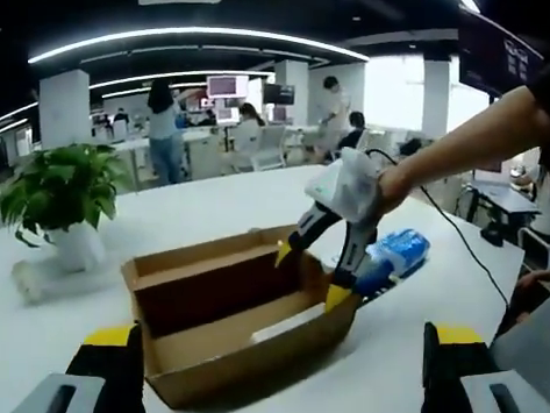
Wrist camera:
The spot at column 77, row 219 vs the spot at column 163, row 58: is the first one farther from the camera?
No
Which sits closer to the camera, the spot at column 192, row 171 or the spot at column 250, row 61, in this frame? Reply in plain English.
The closer one is the spot at column 192, row 171.
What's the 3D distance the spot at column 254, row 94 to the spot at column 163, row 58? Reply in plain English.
Just about 2.54 m.
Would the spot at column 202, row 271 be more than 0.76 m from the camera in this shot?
No
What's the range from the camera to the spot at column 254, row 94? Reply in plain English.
It's roughly 5.80 m from the lens.
